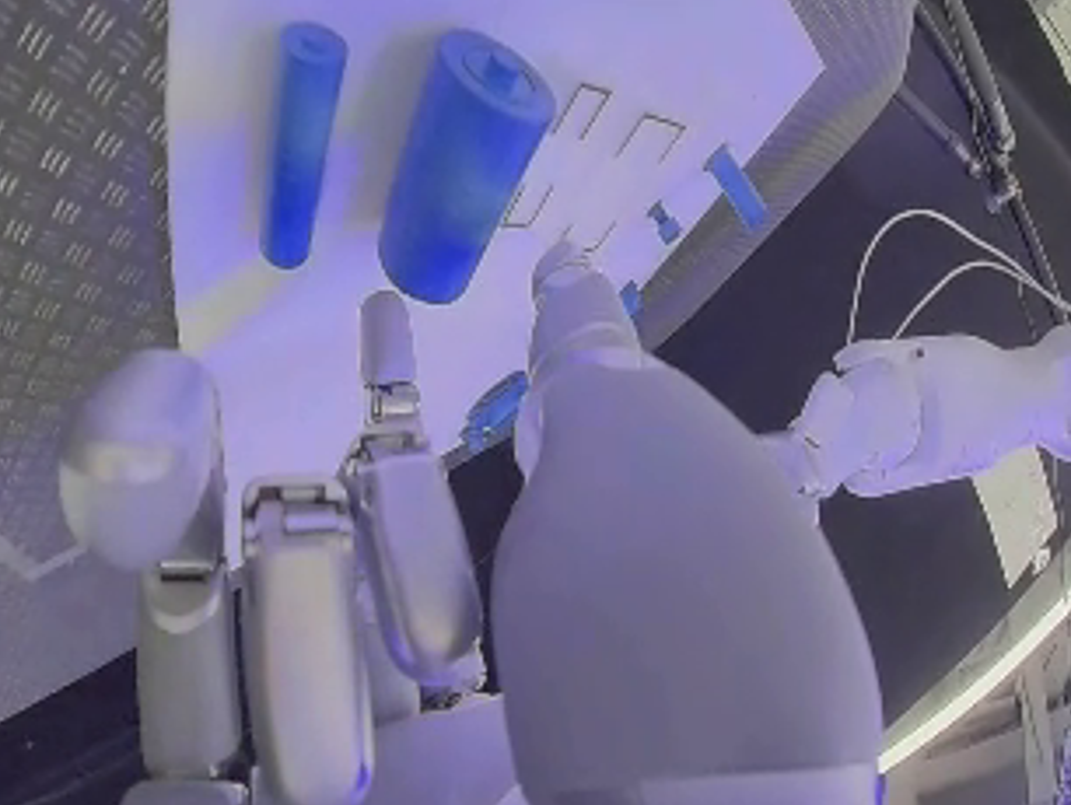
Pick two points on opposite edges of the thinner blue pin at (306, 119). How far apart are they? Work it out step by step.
Real size ≈ 5.0 cm
Edges: (292, 269), (315, 25)
Size in pixels = √((315 − 292)² + (269 − 25)²) = 245 px
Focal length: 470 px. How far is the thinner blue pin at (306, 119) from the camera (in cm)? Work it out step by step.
Depth = focal length × real size ÷ size in pixels = 470 × 5.0 ÷ 245 = 9.6 cm
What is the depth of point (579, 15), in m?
0.120
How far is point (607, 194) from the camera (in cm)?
20.0
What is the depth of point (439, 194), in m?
0.113
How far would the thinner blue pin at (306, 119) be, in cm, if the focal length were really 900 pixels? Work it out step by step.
Depth = focal length × real size ÷ size in pixels = 900 × 5.0 ÷ 245 = 18.4 cm
